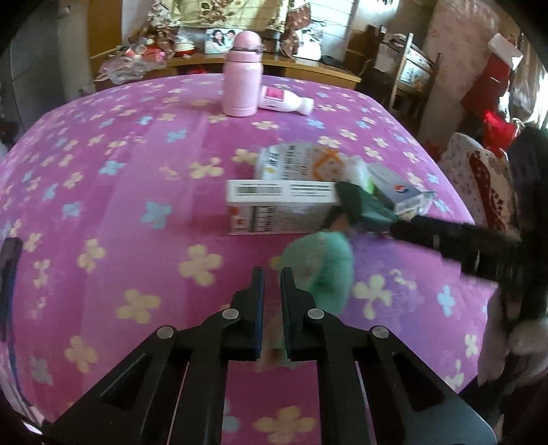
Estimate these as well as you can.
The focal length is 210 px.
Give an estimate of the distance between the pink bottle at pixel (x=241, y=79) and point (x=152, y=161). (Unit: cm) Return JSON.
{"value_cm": 20.2}
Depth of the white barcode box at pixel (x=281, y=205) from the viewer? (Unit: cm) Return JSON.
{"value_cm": 17.8}
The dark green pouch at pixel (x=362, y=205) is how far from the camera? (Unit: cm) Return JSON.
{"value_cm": 16.9}
